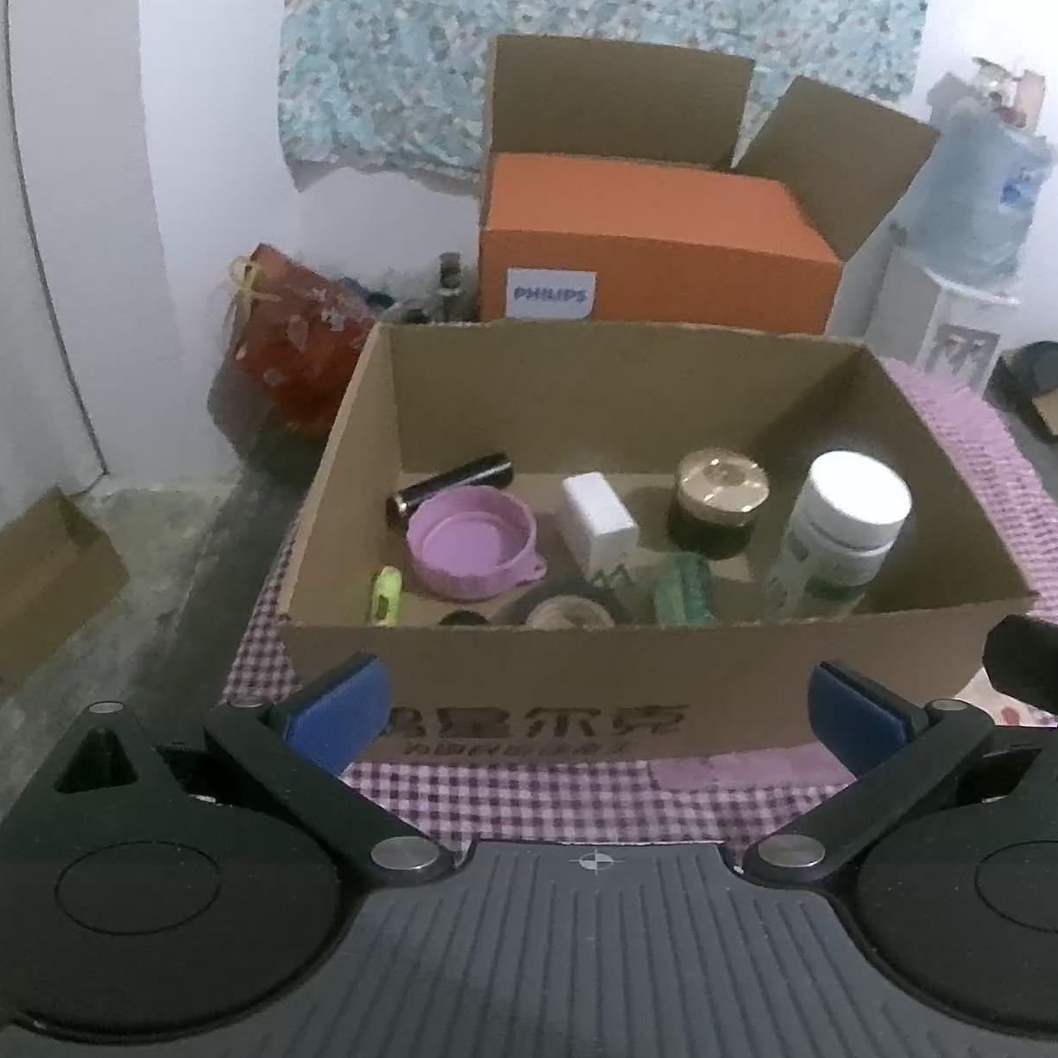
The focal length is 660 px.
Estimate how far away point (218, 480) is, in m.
1.04
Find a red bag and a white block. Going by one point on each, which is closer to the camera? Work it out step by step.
Red bag: pixel (292, 336), depth ≈ 90.1 cm
White block: pixel (599, 517), depth ≈ 34.2 cm
Comparison: 34.2 < 90.1
Closer to the camera: white block
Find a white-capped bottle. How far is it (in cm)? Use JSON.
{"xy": [847, 530], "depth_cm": 27.0}
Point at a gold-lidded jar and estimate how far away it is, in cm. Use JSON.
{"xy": [721, 494], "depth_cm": 36.7}
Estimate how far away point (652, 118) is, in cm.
89.5
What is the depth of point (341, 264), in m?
1.34
